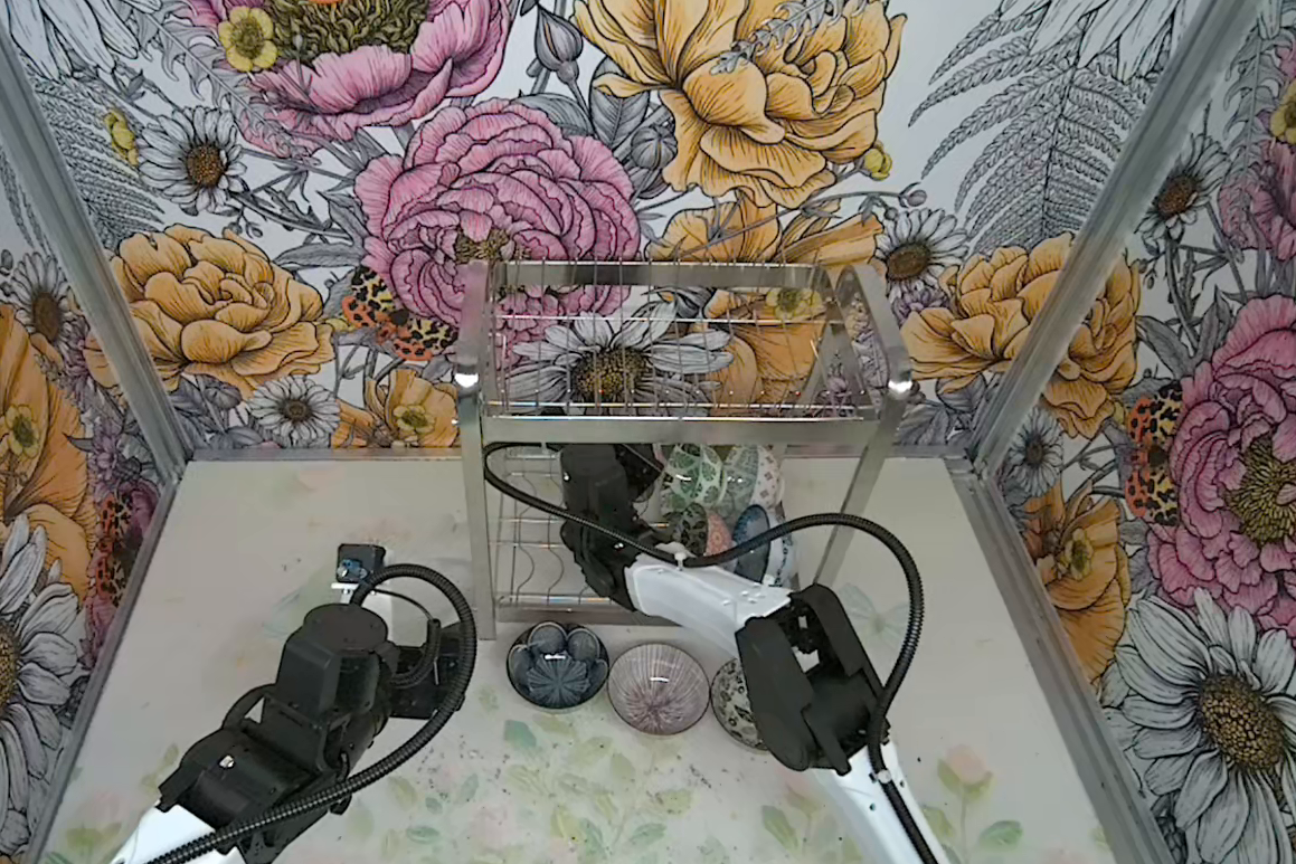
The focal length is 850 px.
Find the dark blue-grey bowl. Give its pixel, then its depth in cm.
(554, 664), 99.4 cm
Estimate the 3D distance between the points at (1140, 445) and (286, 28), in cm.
102.5
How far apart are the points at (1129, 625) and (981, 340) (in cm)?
40.5
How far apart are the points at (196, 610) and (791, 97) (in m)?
0.904
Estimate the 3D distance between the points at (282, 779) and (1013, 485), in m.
1.113
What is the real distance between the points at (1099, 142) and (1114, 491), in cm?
39.4
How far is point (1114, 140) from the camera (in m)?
0.936
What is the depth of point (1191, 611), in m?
0.896
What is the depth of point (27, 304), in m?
0.909
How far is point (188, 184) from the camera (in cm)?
95.5
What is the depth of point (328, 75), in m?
0.869
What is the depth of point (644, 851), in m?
0.875
